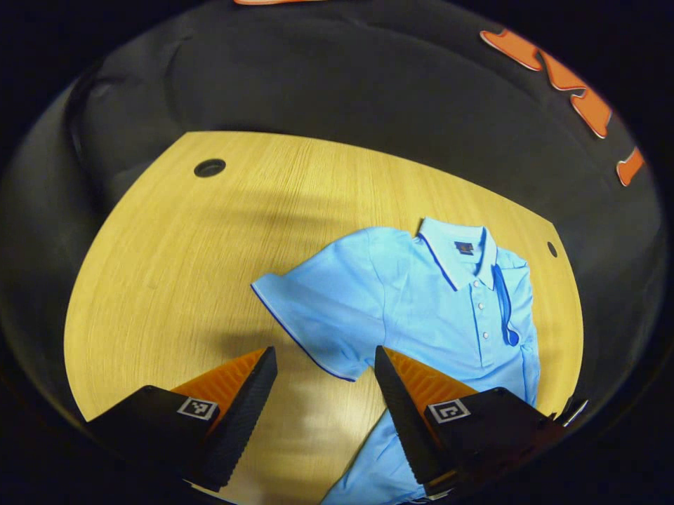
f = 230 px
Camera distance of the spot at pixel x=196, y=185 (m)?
That's 0.301 m.
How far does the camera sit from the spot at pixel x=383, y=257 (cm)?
Depth: 28.4 cm.
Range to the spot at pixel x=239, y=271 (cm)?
The camera is 24.5 cm from the spot at pixel x=239, y=271.
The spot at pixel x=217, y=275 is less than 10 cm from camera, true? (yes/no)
No
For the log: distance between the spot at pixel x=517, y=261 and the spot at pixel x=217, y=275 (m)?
I'd say 0.507 m.
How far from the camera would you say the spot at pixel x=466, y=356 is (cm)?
Around 22.9 cm.
